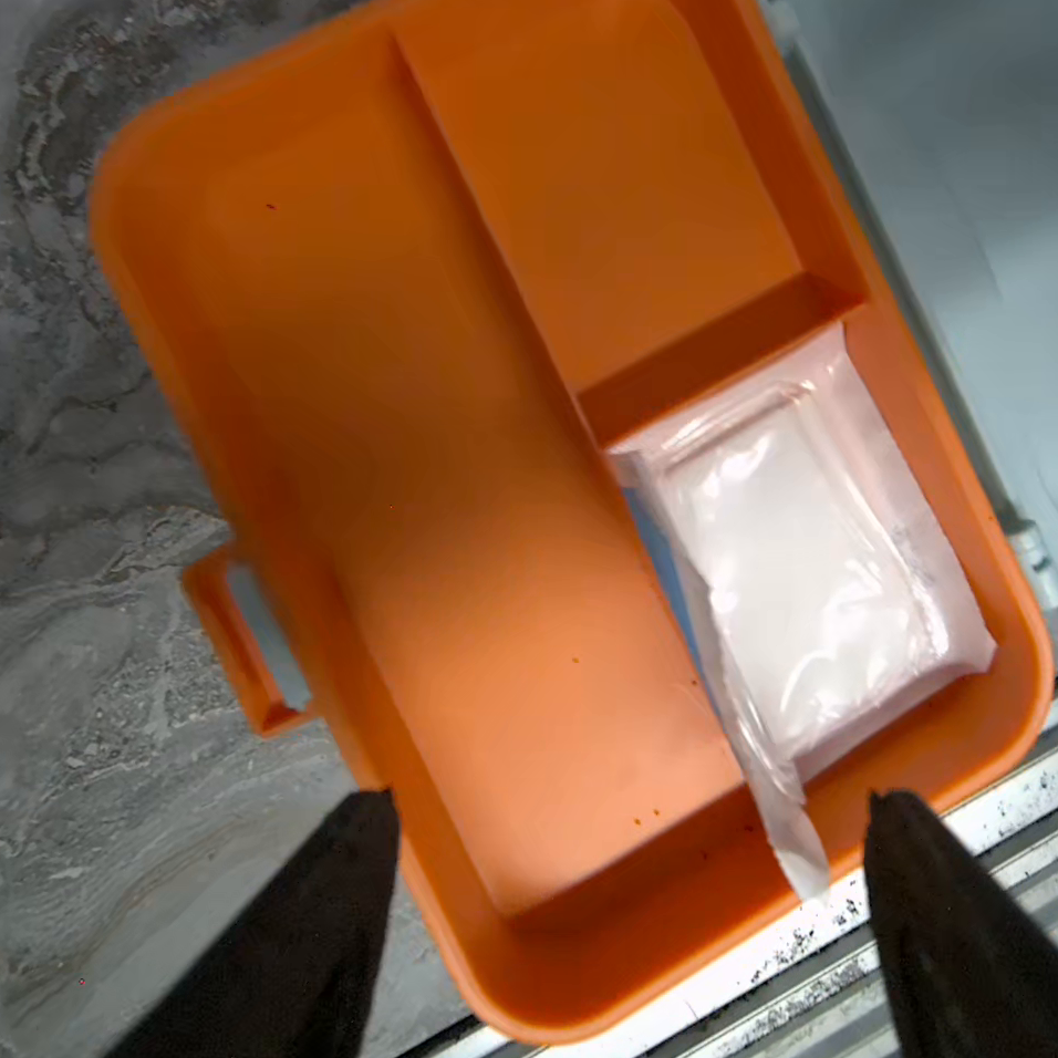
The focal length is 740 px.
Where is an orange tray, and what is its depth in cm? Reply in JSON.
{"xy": [478, 226], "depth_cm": 19.4}
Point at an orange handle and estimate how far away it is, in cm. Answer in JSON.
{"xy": [213, 594], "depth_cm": 18.0}
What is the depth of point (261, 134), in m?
0.18
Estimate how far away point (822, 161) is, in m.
0.18
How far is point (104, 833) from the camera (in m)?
0.28
